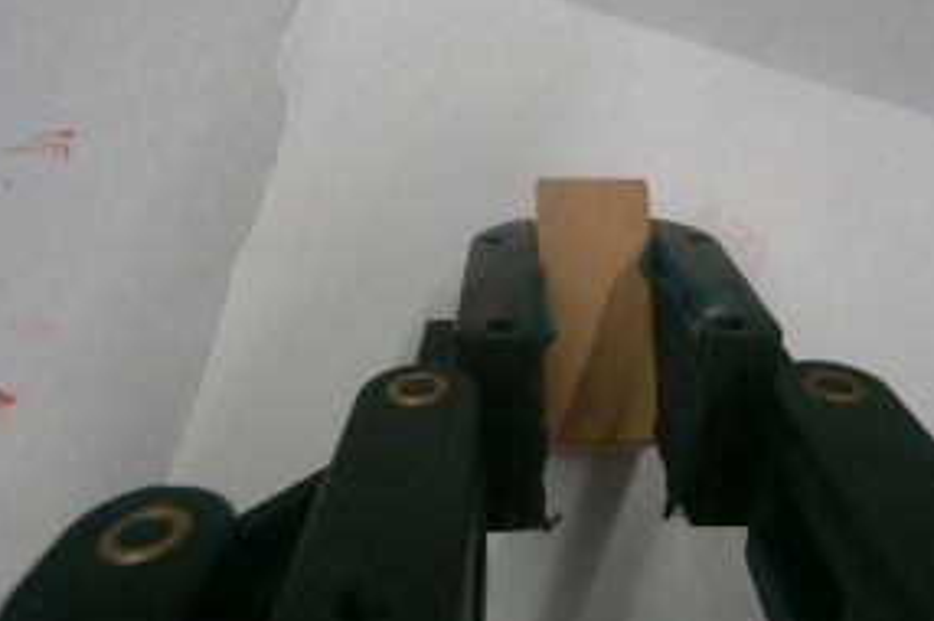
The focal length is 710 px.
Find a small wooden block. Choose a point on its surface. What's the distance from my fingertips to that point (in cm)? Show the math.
Where the fingertips would meet: pixel (583, 299), depth ≈ 10.8 cm
Small wooden block: pixel (595, 331), depth ≈ 9.9 cm
Ahead = object depth - fingertip depth = 9.9 - 10.8 = -0.9 cm
Right of the fingertips ≈ 0.1 cm
Down from the fingertips ≈ 0.5 cm
Distance = sqrt(ahead^2 + right^2 + down^2) = sqrt((-0.9)^2 + 0.1^2 + 0.5^2) = 1.0 cm
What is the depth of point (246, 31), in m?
0.125
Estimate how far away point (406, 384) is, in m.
0.079
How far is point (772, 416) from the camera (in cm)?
7.9
